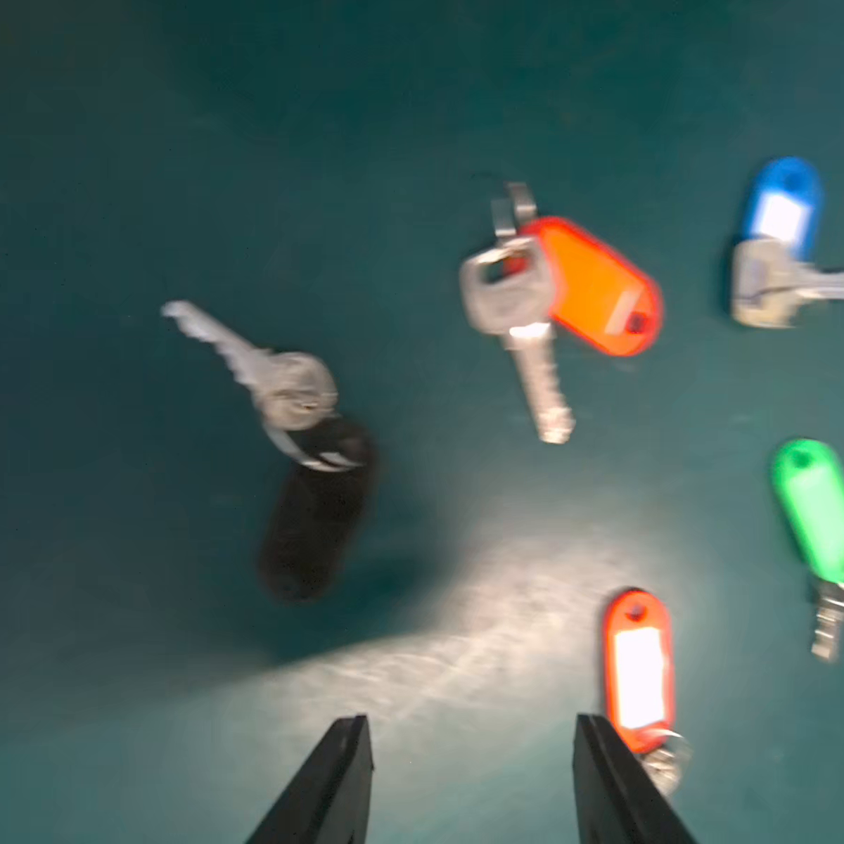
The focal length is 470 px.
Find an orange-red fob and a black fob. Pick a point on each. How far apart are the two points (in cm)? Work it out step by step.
Orange-red fob: at (596, 288), depth ≈ 13.2 cm
Black fob: at (316, 506), depth ≈ 12.4 cm
Offset across the image ≈ 9.4 cm
Depth offset = 13.2 − 12.4 = 0.8 cm
Straight-line distance = √(offset across the image² + depth offset²) = √(9.4² + 0.8²) = 9.4 cm
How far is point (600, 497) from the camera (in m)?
0.14
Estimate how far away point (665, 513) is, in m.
0.15
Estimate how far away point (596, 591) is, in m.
0.15
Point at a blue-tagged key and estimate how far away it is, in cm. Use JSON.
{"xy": [780, 213], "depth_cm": 14.2}
